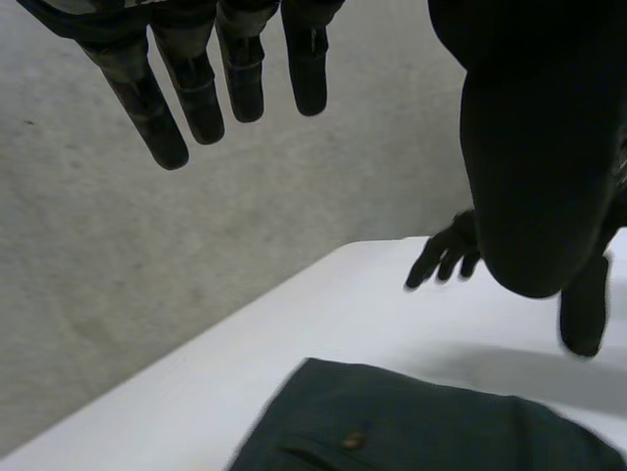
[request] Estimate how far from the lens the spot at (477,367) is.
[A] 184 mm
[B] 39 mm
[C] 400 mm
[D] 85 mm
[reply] [C] 400 mm
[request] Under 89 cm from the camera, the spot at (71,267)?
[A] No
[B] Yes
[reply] [B] Yes
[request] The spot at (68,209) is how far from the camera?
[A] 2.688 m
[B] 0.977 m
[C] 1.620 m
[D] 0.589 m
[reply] [D] 0.589 m
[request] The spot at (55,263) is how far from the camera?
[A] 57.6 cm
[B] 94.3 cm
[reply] [A] 57.6 cm
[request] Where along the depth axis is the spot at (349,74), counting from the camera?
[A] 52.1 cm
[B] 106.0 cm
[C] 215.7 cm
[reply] [B] 106.0 cm
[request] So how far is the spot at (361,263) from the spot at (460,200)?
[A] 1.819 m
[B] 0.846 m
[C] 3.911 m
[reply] [B] 0.846 m
